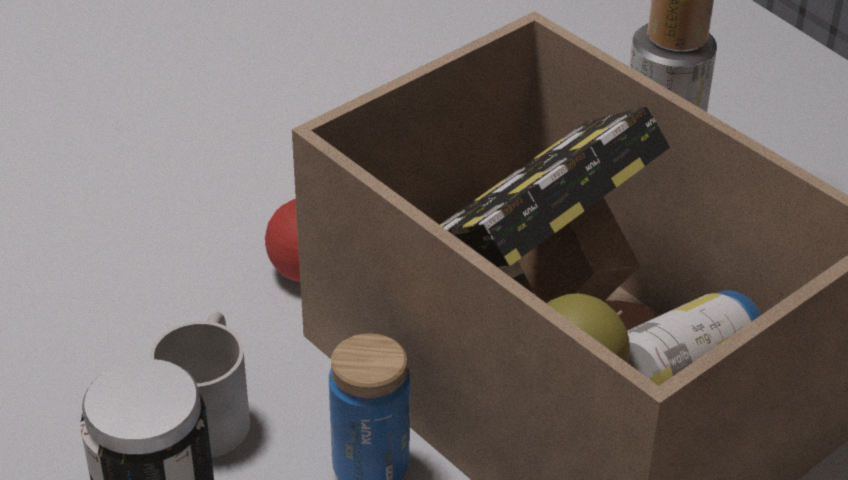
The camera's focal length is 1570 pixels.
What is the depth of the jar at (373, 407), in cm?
117.3
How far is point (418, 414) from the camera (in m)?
1.247
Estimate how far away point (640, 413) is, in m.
1.010
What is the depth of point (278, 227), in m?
1.362
